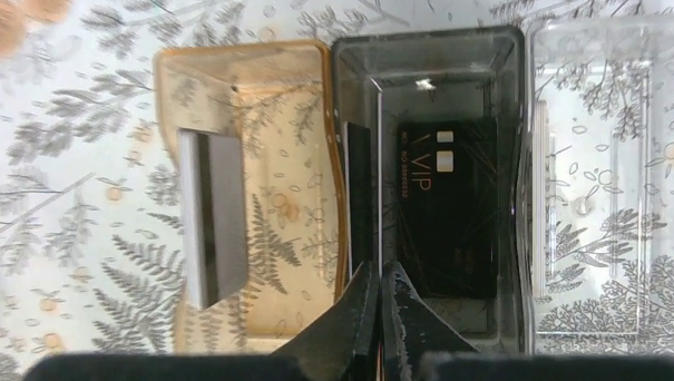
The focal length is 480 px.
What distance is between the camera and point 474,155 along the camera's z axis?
253mm

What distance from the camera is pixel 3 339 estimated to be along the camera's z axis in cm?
33.2

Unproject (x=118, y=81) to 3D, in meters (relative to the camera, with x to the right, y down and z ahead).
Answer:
(-0.129, -0.064, 0.303)

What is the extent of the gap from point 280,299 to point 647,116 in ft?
0.741

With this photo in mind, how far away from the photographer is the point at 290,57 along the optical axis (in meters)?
0.227

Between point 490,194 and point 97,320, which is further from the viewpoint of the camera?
point 97,320

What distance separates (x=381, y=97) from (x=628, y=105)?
0.130 meters

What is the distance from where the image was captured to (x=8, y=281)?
328mm

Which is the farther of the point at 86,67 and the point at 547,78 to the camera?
the point at 86,67

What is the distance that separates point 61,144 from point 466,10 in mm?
254

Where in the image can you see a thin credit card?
(358, 196)

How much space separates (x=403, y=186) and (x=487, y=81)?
7.1 cm

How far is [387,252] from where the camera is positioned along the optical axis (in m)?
0.267

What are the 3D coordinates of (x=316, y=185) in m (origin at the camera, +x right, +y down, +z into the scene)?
(-0.011, -0.003, 0.279)

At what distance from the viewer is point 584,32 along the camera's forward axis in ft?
0.792

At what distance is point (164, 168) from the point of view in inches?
11.79

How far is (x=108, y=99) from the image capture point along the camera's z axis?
30.5cm

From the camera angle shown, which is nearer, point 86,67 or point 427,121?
point 427,121
